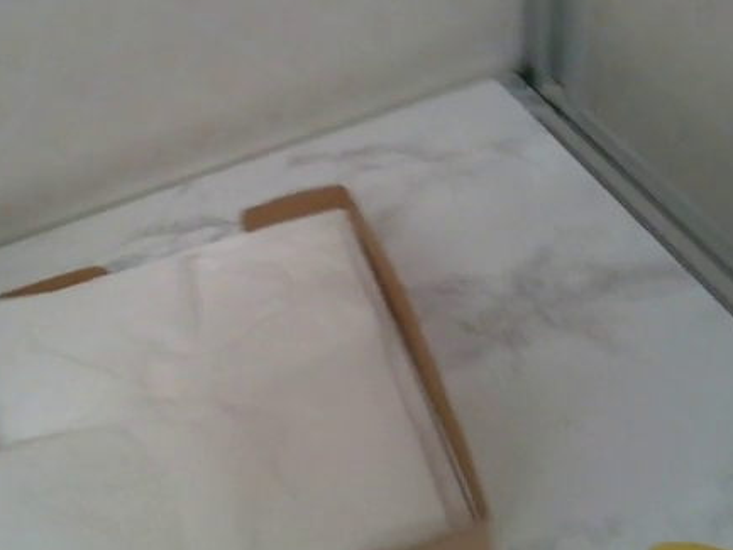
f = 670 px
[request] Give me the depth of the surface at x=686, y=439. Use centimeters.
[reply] About 30.6 centimeters.
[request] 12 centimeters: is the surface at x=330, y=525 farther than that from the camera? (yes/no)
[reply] Yes.
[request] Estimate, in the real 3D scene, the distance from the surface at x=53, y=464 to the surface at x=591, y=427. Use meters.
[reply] About 0.247 meters.
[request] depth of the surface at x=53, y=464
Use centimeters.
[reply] About 28.3 centimeters.
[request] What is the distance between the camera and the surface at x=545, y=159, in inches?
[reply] About 18.0 inches.
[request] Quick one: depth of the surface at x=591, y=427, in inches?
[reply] About 12.4 inches.
